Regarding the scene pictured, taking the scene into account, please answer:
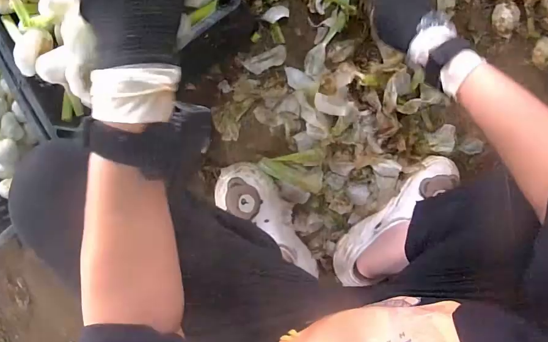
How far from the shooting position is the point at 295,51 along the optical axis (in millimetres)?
585

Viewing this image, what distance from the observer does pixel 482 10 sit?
0.551 m

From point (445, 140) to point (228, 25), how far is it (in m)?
0.422

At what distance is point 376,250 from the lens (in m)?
0.578

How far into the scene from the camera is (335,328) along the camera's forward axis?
0.877ft

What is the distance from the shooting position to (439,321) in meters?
0.239

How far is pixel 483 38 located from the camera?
0.574 metres

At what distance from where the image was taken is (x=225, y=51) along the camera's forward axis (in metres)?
0.594

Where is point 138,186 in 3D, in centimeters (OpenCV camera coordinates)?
(-8.6, 1.1, 22.9)

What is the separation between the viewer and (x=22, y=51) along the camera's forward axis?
0.369 m

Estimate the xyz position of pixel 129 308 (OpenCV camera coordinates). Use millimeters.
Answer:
(-102, 102, 245)

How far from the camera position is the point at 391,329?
258 millimetres

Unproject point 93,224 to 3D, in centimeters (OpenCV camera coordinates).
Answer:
(-12.3, 4.0, 23.6)
